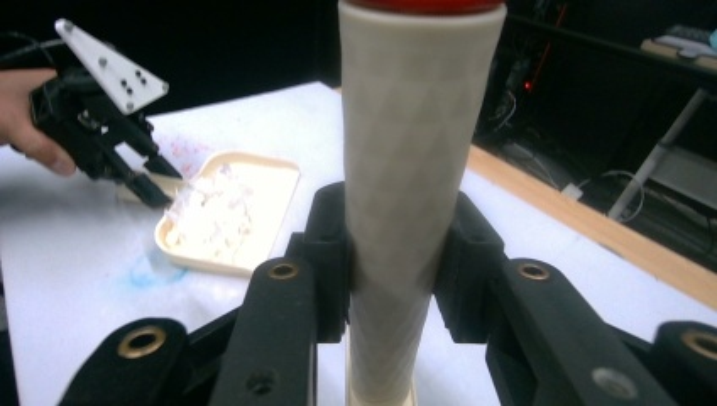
Operator: Is the distance from the camera to the spot at (548, 87) smaller than the distance from the camera to the spot at (699, 24)?
a. Yes
b. No
Robot: b. No
Operator: Is the distance from the camera to the spot at (599, 303) smaller than the distance from the camera to the spot at (487, 149)?
a. Yes
b. No
Robot: a. Yes
Operator: Is the distance from the camera to the spot at (306, 185) smaller than the distance from the camera to the spot at (139, 98)?
a. No
b. Yes
Robot: a. No
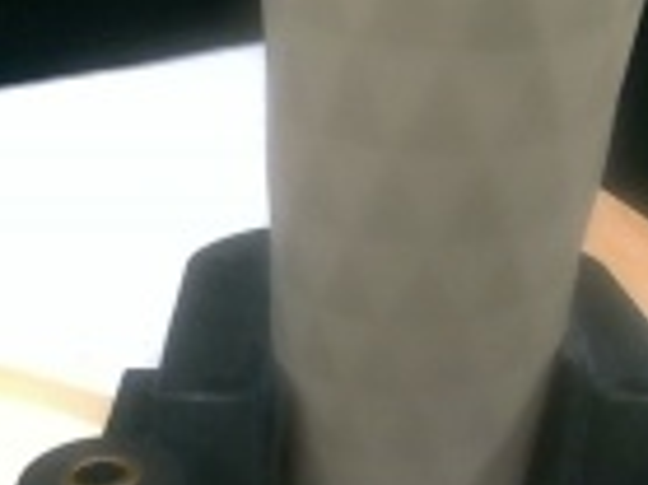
Operator: Is the distance from the camera to the spot at (151, 398) smaller than the distance from the camera to the spot at (202, 62)?
a. No
b. Yes
Robot: b. Yes
Operator: Is the distance from the camera to the spot at (62, 212) smaller than the distance from the camera to the spot at (491, 445)?
a. No
b. Yes
Robot: a. No
Operator: Is the distance from the camera to the spot at (524, 100) smaller than the distance from the camera to the spot at (263, 291)?
a. No
b. Yes
Robot: b. Yes
